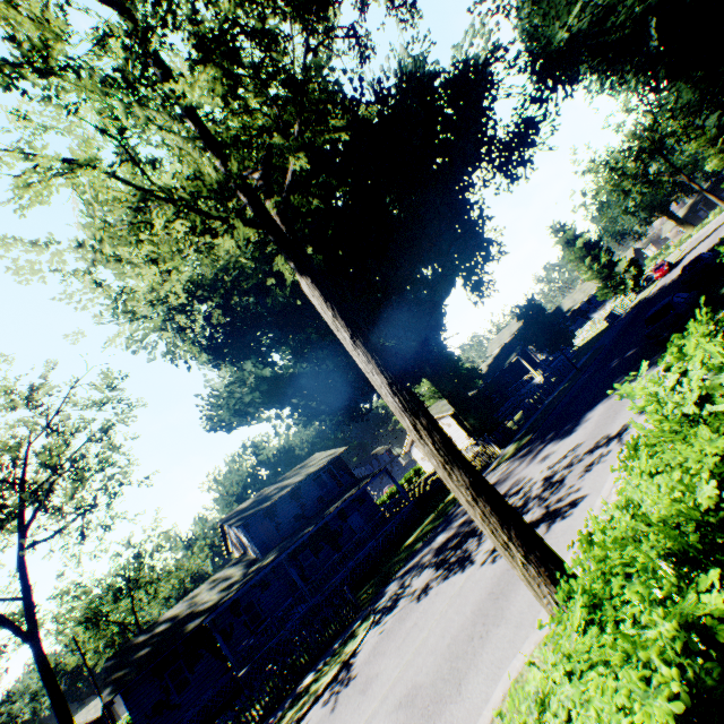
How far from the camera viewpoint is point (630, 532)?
371cm

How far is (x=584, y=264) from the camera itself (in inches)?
2106

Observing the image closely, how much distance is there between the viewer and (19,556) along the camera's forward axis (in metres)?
26.8

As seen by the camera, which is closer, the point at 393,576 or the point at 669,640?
the point at 669,640

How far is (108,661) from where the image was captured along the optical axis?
2439 centimetres

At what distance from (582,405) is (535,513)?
1059 centimetres

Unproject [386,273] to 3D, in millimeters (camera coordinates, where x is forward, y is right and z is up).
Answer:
(26688, 1793, 6547)

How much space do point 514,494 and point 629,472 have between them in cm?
1128

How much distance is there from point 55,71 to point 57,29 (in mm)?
1232

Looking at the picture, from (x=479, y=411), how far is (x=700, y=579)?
1043 inches

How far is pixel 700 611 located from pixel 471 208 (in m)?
34.1

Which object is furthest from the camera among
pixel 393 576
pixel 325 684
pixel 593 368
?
pixel 593 368

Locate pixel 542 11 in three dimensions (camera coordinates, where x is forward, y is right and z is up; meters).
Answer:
(23.00, 11.46, 22.25)

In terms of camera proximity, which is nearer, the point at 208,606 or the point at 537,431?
the point at 537,431

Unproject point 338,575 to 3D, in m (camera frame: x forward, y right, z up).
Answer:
(23.64, -1.51, -13.93)

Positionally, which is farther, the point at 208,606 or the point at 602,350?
the point at 602,350

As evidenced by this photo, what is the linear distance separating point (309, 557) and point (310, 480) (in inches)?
443

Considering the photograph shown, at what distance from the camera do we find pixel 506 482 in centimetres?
1778

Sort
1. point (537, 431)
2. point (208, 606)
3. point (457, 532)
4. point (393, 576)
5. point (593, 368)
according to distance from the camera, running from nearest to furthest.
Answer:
point (457, 532)
point (393, 576)
point (537, 431)
point (208, 606)
point (593, 368)

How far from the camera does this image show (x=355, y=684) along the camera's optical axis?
10.9 metres

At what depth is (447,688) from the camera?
24.7ft

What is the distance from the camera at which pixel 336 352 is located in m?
22.5

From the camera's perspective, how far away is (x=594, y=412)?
16969 millimetres
